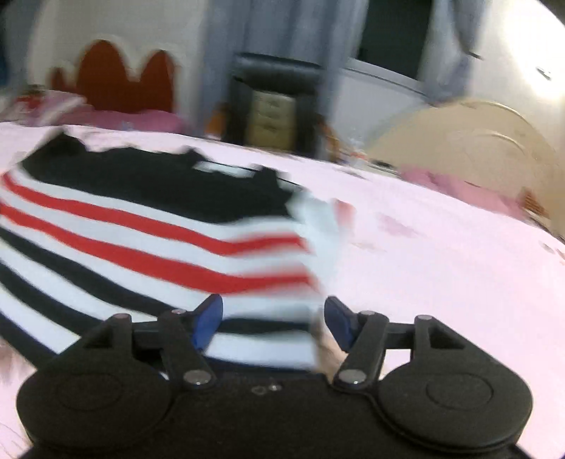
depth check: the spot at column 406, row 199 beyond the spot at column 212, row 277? yep
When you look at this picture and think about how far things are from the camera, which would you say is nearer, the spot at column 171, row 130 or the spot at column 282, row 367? spot at column 282, row 367
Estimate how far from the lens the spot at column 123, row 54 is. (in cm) 114.1
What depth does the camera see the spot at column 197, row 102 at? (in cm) 129.5
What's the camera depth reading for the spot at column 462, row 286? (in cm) 21.2
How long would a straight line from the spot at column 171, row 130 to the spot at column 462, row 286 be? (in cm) 146.4
